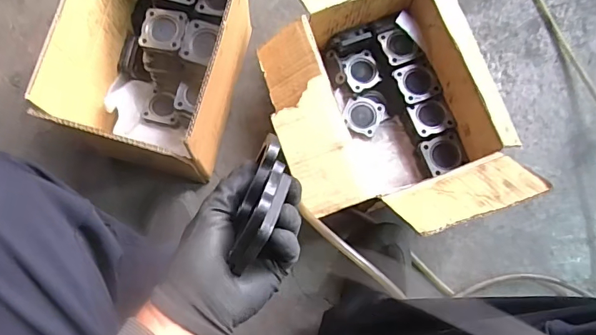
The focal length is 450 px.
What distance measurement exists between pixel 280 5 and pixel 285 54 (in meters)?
0.231

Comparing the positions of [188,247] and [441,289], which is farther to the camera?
[441,289]

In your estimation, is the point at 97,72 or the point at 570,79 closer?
the point at 97,72

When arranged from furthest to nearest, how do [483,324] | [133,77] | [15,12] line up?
[15,12], [133,77], [483,324]

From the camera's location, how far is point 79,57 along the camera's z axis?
643mm

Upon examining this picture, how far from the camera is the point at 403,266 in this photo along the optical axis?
0.723 metres

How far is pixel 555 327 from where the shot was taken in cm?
36.7

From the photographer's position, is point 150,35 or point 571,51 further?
point 571,51

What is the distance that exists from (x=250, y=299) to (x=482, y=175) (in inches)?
16.43

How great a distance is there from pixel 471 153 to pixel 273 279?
488 millimetres

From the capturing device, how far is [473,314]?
24.5 cm

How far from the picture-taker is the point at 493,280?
2.470 feet

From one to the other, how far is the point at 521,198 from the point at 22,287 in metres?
0.544

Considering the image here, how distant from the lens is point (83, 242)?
1.207 ft

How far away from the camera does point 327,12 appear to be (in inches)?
28.22

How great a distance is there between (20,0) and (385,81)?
735 mm

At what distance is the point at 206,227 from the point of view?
348 millimetres

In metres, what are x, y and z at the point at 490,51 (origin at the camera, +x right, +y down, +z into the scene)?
(0.373, -0.225, 0.866)

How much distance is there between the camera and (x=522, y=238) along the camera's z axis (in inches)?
30.44

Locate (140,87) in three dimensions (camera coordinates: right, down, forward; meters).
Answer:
(-0.282, -0.144, 0.798)

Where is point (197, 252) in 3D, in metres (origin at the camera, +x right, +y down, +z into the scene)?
(-0.076, 0.064, 0.339)

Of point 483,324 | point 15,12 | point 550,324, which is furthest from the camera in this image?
point 15,12

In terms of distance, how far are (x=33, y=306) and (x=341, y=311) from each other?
0.427m
